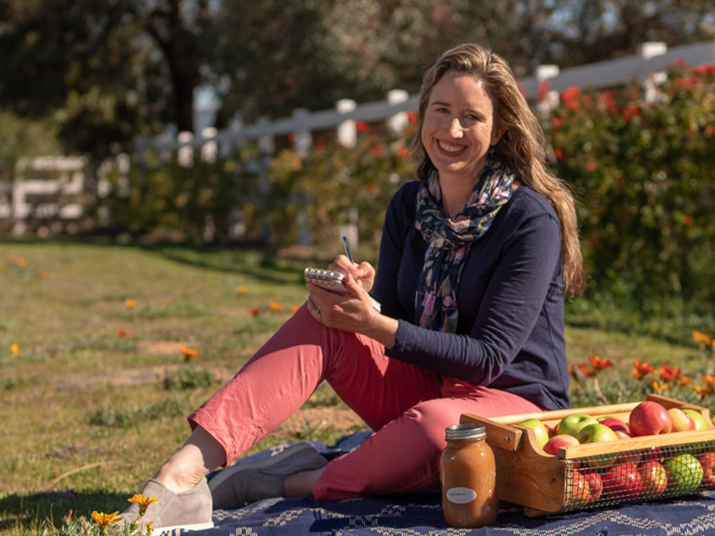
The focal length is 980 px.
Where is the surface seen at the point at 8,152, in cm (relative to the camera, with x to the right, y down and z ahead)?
(-723, -240, 2000)

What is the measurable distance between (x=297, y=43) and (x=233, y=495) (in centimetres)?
1265

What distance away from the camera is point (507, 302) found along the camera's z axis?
9.22 feet

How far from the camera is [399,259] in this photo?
329cm

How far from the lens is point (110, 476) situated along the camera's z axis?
134 inches

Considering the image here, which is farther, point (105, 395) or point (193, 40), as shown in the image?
point (193, 40)

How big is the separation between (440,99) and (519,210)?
1.36 feet

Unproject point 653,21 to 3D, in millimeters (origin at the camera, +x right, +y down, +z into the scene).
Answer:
(4687, -3908, 15663)

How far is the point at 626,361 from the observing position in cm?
518

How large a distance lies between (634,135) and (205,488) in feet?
16.1

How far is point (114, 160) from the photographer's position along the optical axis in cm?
1941

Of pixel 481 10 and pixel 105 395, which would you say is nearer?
pixel 105 395

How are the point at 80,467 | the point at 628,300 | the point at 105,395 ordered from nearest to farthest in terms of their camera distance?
the point at 80,467
the point at 105,395
the point at 628,300

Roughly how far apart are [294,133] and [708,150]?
681 cm

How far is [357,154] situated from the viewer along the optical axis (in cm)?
969

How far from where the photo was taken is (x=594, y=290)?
6.97 m

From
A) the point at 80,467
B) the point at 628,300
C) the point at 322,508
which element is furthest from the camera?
the point at 628,300

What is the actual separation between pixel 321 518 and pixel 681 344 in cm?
354

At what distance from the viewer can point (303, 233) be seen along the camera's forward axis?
12.1 meters

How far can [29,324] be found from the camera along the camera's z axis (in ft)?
22.2

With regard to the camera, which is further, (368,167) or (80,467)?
(368,167)

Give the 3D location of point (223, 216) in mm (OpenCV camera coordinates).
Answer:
(-1863, -720, 13553)

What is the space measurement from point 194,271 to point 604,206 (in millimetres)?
4912
